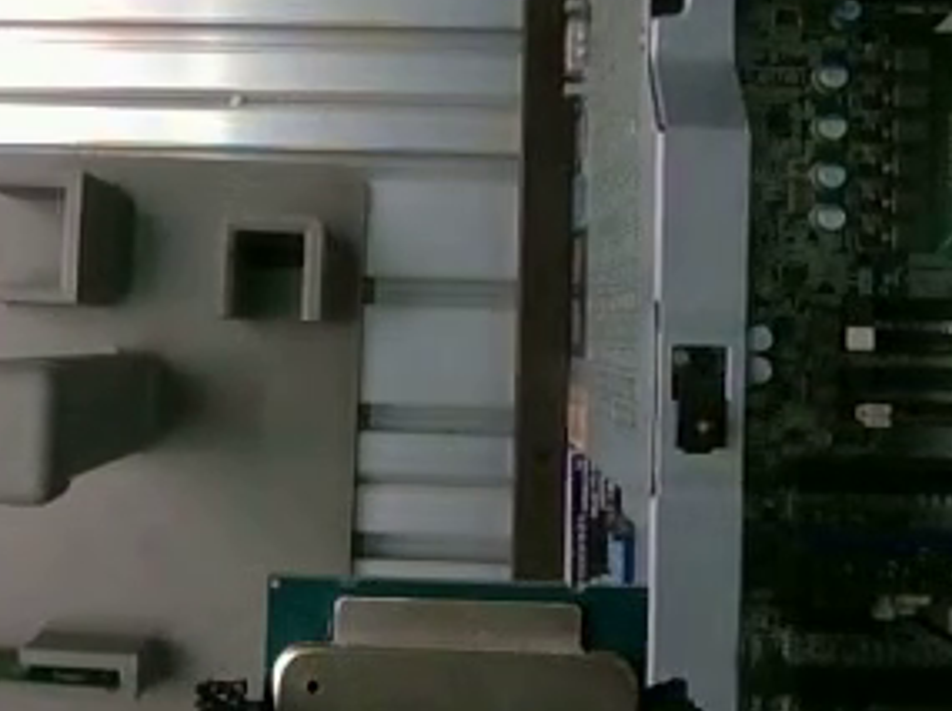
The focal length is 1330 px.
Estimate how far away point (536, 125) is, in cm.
39.5
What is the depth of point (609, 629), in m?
0.162
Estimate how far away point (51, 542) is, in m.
0.413
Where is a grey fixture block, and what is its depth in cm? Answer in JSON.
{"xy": [28, 425], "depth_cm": 27.3}
